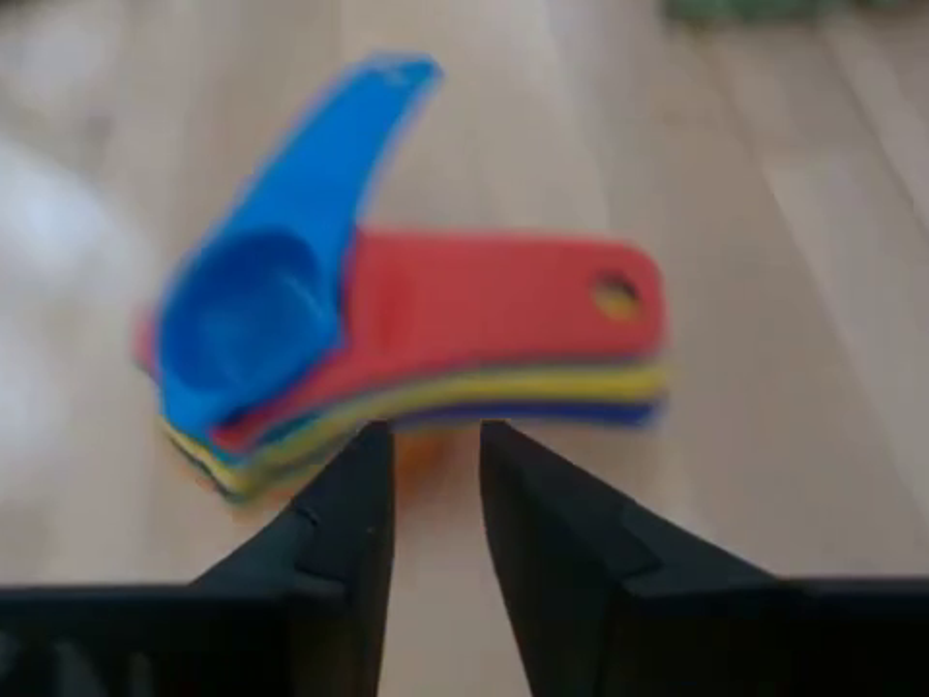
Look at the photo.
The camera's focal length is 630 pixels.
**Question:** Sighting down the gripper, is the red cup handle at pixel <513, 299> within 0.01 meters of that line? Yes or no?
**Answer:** no

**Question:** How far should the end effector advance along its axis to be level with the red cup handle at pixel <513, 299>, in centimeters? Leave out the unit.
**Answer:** 4.8

